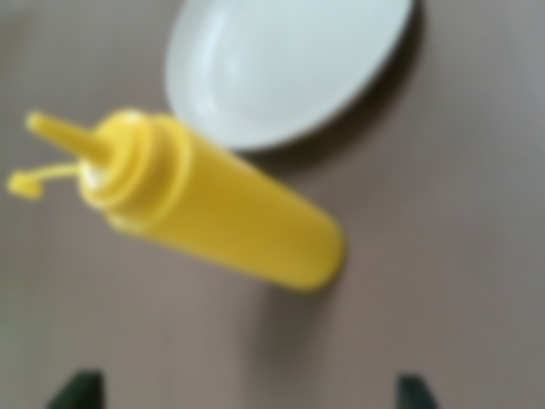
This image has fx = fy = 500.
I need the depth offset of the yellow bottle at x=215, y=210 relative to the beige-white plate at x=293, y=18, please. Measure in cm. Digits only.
-16.3
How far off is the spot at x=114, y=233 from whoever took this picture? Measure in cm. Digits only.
40.8
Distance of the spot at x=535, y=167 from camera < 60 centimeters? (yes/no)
Yes.
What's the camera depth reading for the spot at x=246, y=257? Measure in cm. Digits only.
23.2
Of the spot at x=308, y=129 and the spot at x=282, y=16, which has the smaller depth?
spot at x=308, y=129
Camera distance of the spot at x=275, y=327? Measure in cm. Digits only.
29.7
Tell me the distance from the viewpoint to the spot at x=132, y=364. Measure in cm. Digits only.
35.3
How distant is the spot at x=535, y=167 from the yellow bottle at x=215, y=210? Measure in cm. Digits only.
16.0
